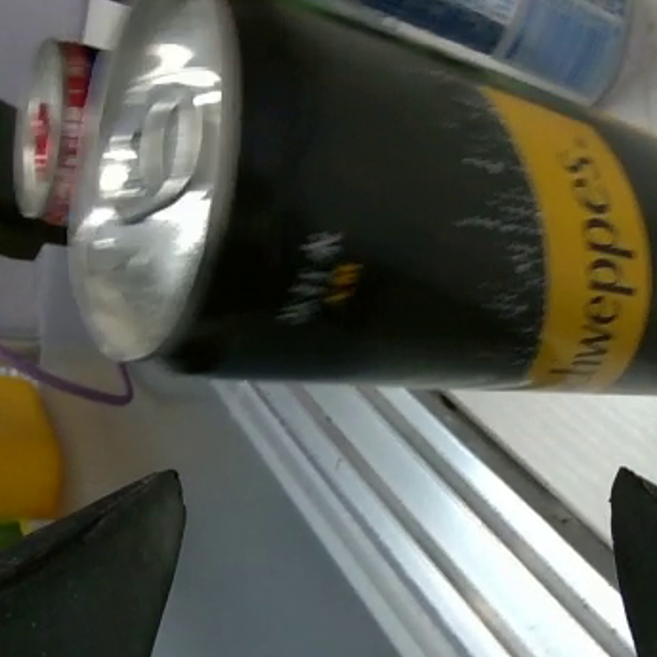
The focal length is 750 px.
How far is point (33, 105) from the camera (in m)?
0.214
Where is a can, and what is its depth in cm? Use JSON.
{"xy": [373, 209], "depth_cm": 9.3}
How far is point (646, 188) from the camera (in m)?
0.129
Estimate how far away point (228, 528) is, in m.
0.422
